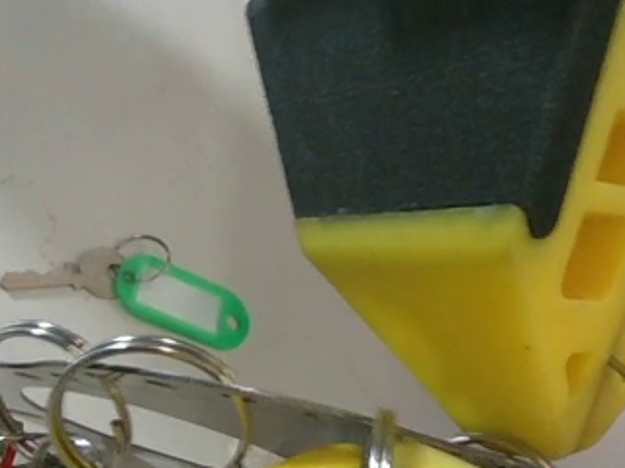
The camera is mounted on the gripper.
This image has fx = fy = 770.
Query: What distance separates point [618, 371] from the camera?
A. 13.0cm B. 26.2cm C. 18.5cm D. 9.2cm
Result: D.
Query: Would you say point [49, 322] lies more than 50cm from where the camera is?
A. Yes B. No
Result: B.
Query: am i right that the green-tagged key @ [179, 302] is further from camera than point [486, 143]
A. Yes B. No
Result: A.
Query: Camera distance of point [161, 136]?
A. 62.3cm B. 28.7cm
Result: B.
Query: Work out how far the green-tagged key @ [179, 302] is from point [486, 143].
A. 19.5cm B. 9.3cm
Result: A.
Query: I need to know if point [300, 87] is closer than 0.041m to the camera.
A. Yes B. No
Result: B.
